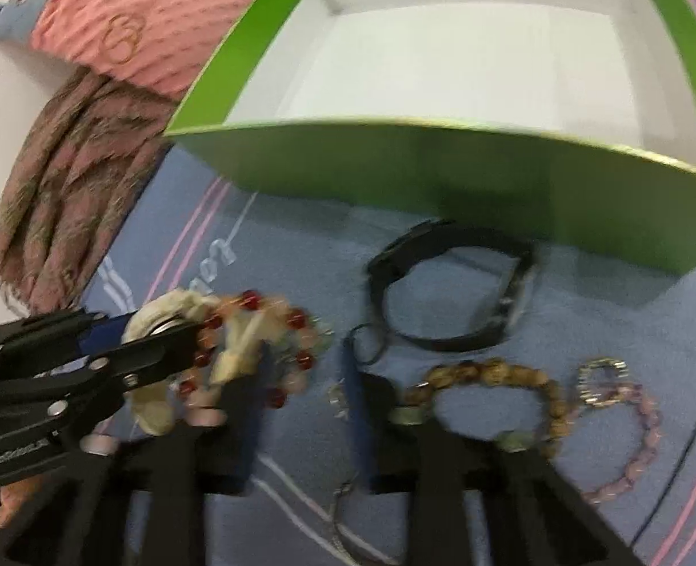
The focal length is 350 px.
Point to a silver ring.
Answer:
(602,379)

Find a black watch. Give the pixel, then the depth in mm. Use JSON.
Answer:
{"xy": [450, 289], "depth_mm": 156}

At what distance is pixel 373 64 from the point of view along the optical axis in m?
0.215

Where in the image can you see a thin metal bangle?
(352, 534)

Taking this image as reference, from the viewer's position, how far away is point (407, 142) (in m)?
0.112

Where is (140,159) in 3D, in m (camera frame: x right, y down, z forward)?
(-0.199, -0.119, 0.283)

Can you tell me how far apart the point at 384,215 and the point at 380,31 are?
166 millimetres

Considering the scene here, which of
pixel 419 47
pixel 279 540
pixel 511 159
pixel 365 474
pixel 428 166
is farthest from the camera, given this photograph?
pixel 419 47

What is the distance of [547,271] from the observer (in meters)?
0.138

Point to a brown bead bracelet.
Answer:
(495, 375)

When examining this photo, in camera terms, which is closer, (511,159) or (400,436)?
(400,436)

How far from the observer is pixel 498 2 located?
18.4cm

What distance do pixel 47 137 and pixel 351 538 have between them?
43.8 centimetres

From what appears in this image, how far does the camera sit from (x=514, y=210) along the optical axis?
12.9cm

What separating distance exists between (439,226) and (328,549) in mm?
164

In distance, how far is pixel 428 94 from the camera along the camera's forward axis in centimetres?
18.9

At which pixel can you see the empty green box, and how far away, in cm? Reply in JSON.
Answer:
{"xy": [456, 174], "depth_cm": 12.0}

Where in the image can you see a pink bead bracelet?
(639, 449)

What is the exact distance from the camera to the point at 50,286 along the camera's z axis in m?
0.285

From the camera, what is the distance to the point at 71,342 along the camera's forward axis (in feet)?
0.419

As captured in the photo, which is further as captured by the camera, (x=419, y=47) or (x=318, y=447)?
(x=419, y=47)

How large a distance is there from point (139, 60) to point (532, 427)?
39.6cm

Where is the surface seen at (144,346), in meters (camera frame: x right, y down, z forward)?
(-0.076, 0.025, 0.115)
